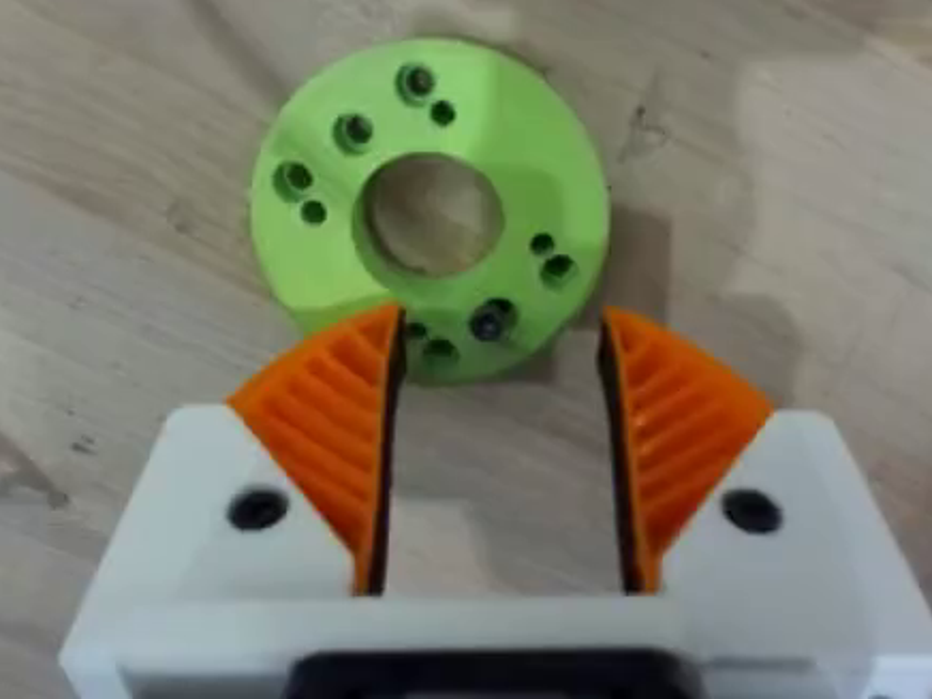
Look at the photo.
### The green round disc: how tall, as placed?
about 0.022m

